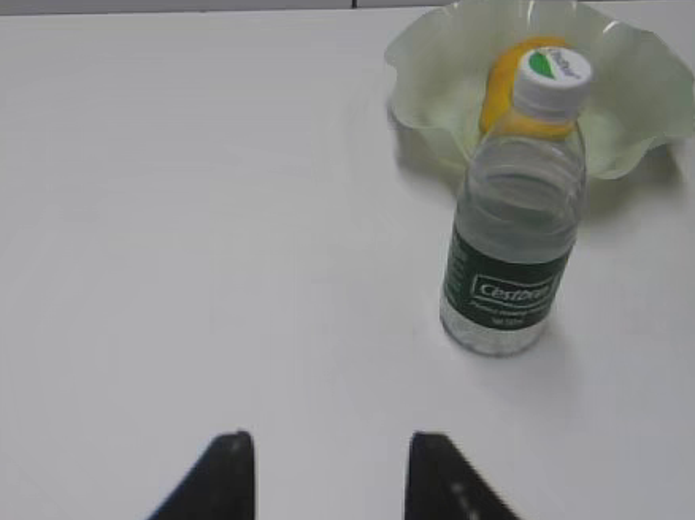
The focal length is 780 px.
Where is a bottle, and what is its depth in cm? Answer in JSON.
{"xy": [524, 191], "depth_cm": 35.5}
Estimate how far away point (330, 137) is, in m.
0.57
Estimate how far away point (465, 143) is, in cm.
56.4
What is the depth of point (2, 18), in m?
0.68
